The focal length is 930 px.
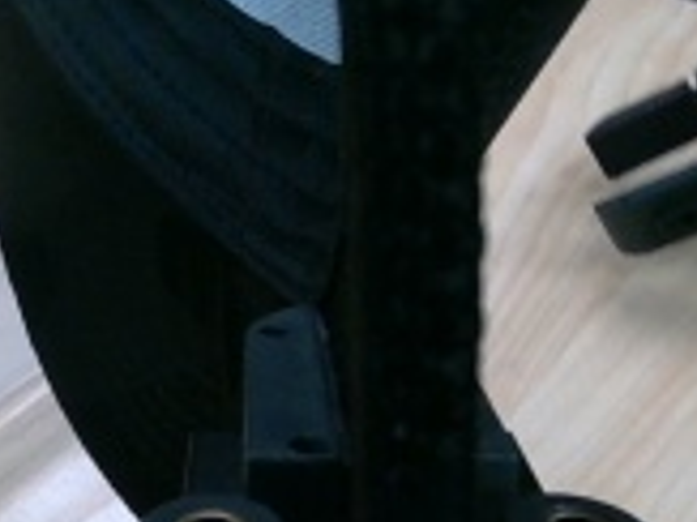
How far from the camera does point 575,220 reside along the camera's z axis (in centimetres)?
46.5

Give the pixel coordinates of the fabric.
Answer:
[404, 246]

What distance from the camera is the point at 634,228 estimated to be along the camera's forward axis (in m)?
0.420

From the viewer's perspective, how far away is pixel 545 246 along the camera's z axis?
0.448m

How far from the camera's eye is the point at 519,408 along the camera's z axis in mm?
368
